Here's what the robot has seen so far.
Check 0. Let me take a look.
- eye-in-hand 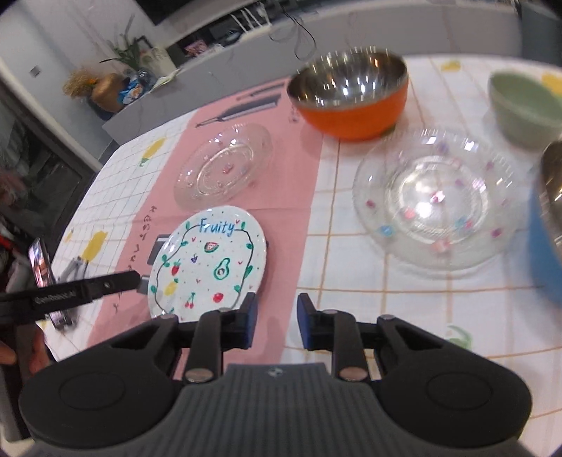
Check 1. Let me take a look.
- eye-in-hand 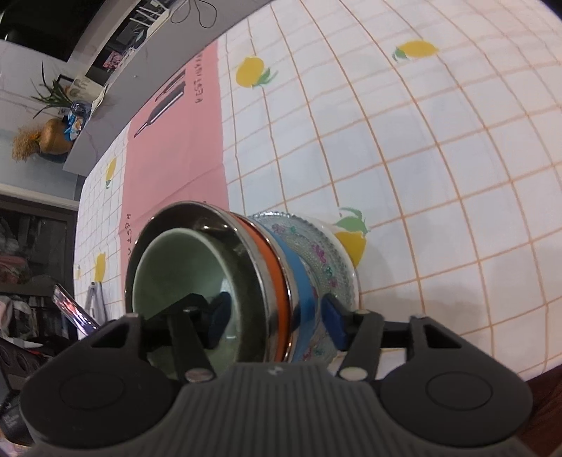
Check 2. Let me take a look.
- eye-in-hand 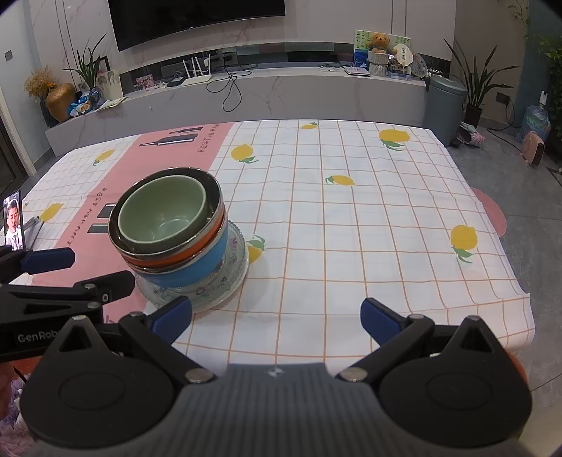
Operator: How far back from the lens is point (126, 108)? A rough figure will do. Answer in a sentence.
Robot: As far as I can tell, point (126, 108) is 1537 mm from the camera.
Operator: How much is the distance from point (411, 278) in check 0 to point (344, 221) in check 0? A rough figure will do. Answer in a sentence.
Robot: From point (411, 278) in check 0 to point (344, 221) in check 0 it is 78 mm.
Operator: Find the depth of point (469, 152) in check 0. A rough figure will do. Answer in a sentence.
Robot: The depth of point (469, 152) in check 0 is 201 mm.
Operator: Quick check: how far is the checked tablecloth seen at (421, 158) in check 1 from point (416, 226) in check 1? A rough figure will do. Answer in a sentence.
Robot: The vector from the checked tablecloth seen at (421, 158) in check 1 to point (416, 226) in check 1 has a length of 57 mm.
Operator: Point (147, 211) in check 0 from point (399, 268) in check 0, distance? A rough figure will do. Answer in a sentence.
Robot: The actual distance between point (147, 211) in check 0 and point (399, 268) in check 0 is close to 361 mm.
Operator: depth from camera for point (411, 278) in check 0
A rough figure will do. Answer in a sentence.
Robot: In camera coordinates, point (411, 278) in check 0 has a depth of 175 mm.
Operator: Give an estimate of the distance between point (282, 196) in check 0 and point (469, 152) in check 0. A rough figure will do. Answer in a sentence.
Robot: The distance of point (282, 196) in check 0 from point (469, 152) in check 0 is about 203 mm.
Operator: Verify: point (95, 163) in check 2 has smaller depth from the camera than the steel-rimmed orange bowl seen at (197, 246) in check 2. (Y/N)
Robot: N.
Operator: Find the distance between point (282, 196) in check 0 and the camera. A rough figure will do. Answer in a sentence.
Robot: The camera sees point (282, 196) in check 0 at a depth of 271 mm.
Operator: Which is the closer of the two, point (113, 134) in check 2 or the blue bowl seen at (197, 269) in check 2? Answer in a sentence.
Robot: Of point (113, 134) in check 2 and the blue bowl seen at (197, 269) in check 2, the shallower in depth is the blue bowl seen at (197, 269) in check 2.
